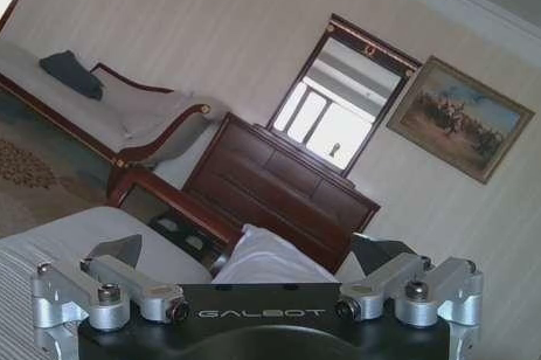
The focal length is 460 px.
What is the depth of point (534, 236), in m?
3.156
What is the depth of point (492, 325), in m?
3.193
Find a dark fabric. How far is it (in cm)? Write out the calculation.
Location: (61, 64)
Endpoints: (51, 56), (102, 91)
Apparent size = sqrt((102 - 51)**2 + (91 - 56)**2) = 62 px
Real size ~ 44.1 cm
Depth = focal length * real size / apparent size = 460 * 44.1 / 62 = 327.2 cm
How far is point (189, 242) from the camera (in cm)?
289.8
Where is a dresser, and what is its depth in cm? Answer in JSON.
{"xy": [256, 179], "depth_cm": 300.6}
